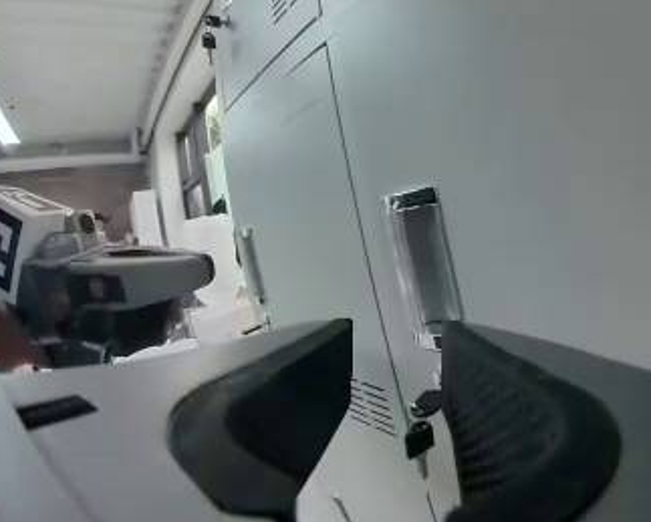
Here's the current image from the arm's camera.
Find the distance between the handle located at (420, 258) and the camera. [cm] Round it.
~20cm
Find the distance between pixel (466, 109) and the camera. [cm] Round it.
~14cm
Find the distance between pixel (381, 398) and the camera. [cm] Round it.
~29cm
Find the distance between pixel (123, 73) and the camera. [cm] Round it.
~256cm
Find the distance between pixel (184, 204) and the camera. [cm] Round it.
~392cm
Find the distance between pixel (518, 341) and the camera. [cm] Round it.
~9cm
